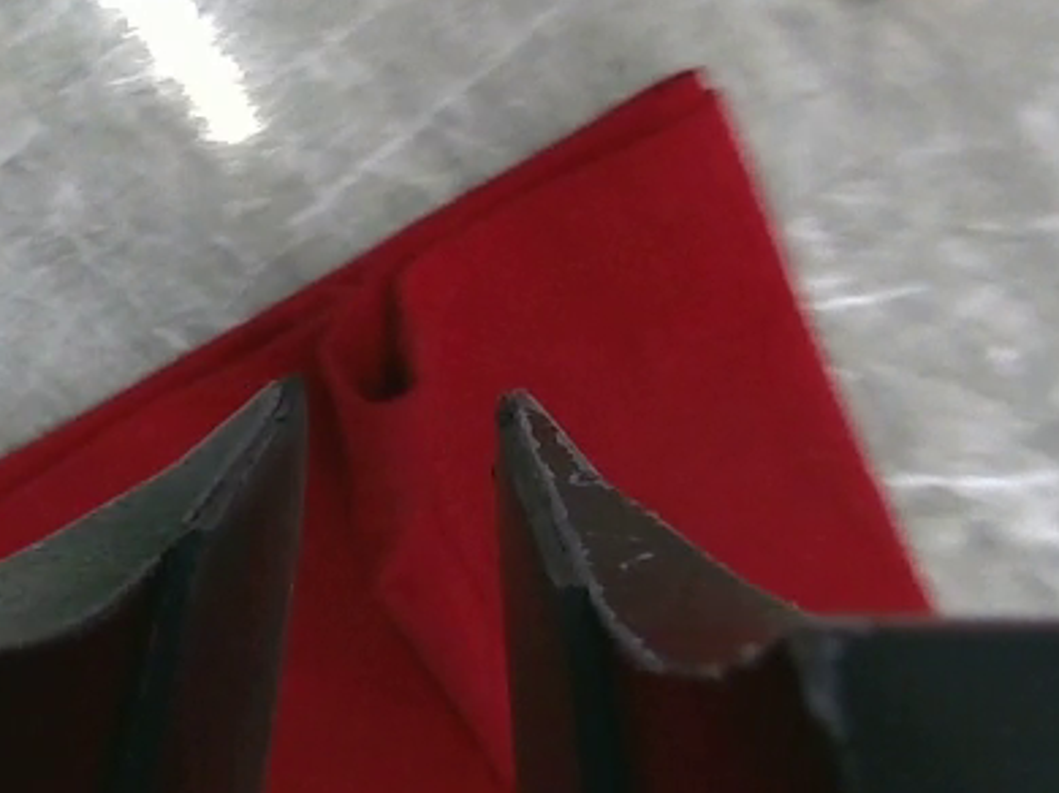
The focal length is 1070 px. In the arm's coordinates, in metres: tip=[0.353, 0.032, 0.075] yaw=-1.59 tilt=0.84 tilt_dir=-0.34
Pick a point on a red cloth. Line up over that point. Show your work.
Red cloth: pixel (604, 281)
Spot straight below the gripper: (310, 348)
Error right in the picture ~ 0.062 m
Error up in the picture ~ 0.012 m
Picture right, in the arm's axes = (cos(yaw), sin(yaw)) = (cos(-1.59), sin(-1.59)) = (-0.019, -1.000)
Picture up, in the arm's axes = (-sin(yaw), cos(yaw)) = (1.000, -0.019)
Move = error right * picture right + error up * picture up = 0.062 * (-0.019, -1.000) + 0.012 * (1.000, -0.019) = (0.011, -0.062) m
Target = tip + move = (0.353, 0.032) + (0.011, -0.062) = (0.364, -0.030) m
Length of the move = sqrt(0.011**2 + (-0.062)**2) = 0.063 m
Lined up already (within 0.02 m)? 0.063 >= 0.02, so no
